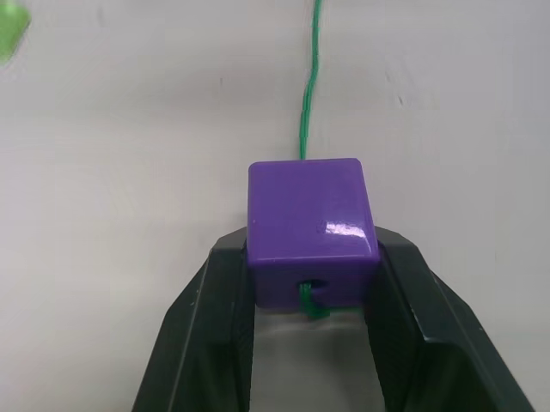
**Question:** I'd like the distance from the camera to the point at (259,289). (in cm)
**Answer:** 8.1

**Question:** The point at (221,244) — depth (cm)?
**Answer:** 7.9

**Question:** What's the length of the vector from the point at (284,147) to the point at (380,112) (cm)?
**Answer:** 4.1

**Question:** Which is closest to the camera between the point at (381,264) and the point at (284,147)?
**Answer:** point at (381,264)

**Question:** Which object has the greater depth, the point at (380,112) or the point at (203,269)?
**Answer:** point at (380,112)

